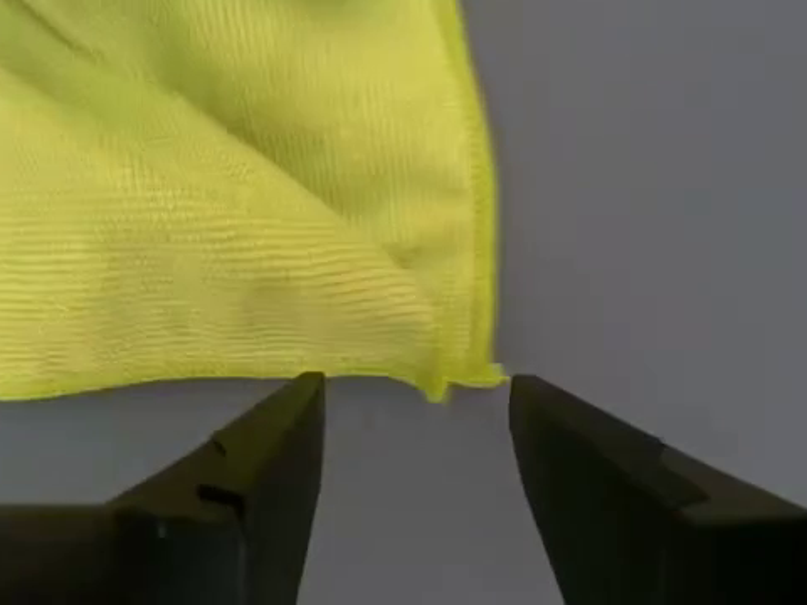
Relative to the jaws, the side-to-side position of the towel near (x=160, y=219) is 49 millimeters to the left.
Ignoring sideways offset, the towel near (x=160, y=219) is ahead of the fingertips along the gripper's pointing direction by 8 millimeters.
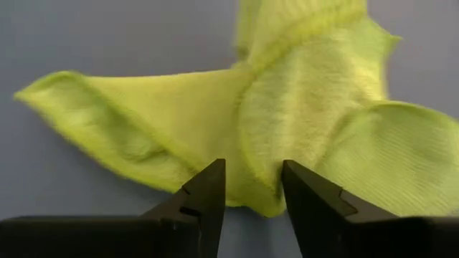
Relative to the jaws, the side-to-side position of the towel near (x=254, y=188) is 2 millimeters to the right.
